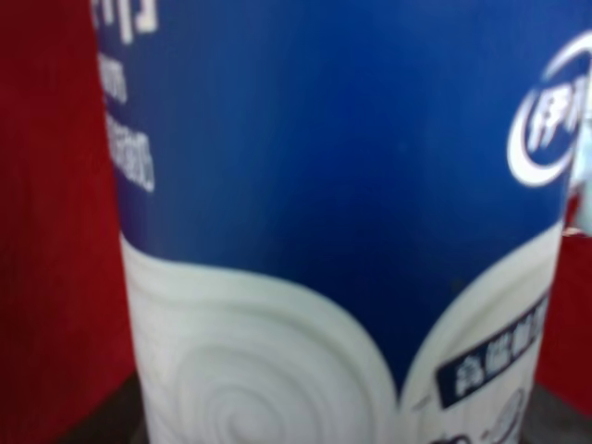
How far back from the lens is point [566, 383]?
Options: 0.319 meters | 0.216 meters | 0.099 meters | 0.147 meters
0.319 meters
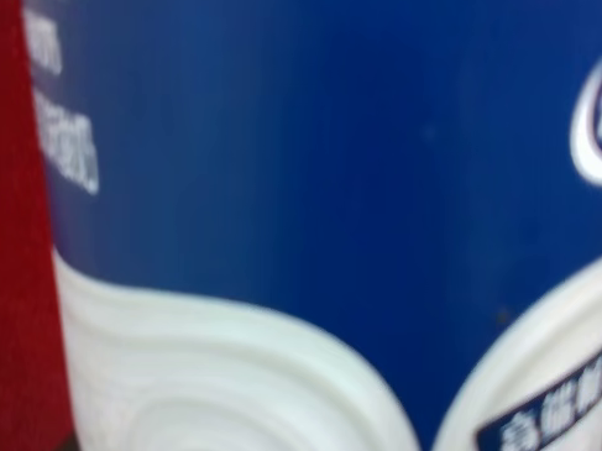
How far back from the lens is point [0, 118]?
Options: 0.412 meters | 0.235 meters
0.412 meters
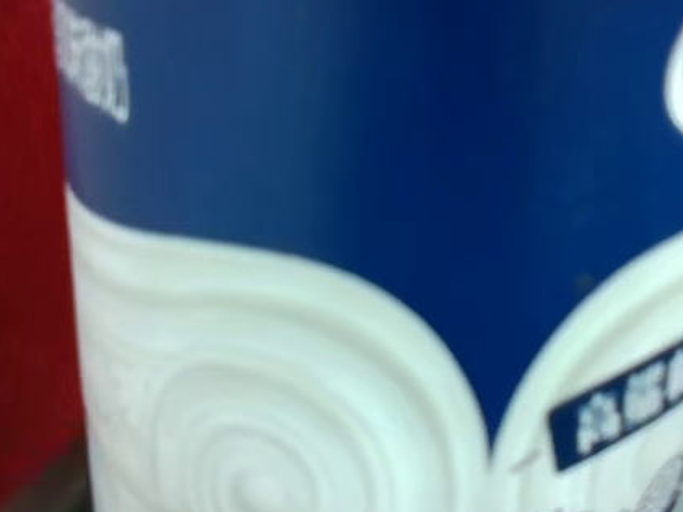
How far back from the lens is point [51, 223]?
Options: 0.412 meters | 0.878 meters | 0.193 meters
0.412 meters
